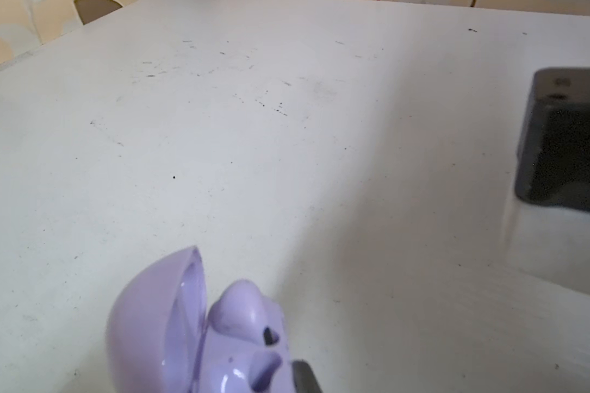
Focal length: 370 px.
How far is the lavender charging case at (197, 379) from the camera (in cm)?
7.7
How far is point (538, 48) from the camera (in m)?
0.393
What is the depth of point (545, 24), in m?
0.441
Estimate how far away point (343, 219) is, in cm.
23.2
